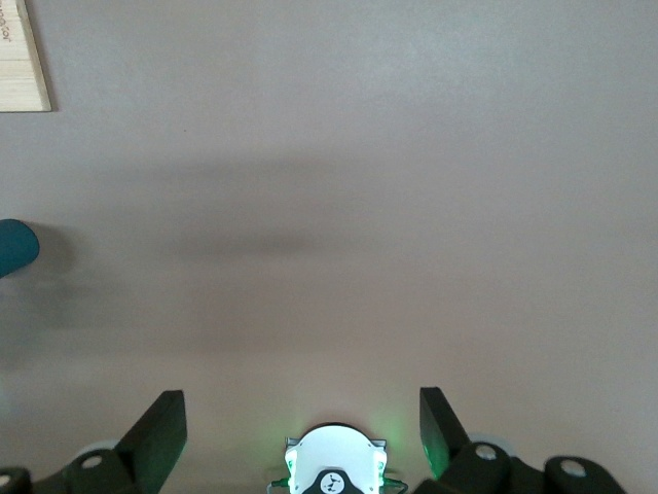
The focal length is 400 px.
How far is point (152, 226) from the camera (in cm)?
60.3
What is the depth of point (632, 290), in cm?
60.5
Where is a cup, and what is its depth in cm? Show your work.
Pixel: (16, 247)
Edge pixels: (20, 220), (20, 268)
Size in pixels = 268 - 220 = 48 px
True size ≈ 7.4 cm
Distance from the camera = focal length × true size / size in pixels = 400 × 7.4 / 48 = 61.7 cm
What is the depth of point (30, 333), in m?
0.679
